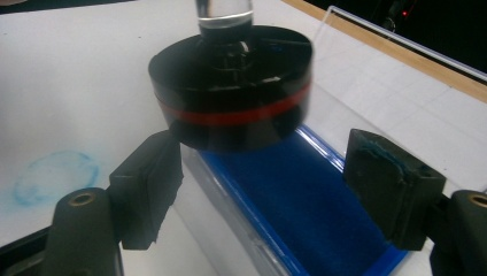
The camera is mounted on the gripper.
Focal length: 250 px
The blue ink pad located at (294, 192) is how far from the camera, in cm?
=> Approximately 15.6 centimetres
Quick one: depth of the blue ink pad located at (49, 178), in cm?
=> Approximately 16.5 centimetres
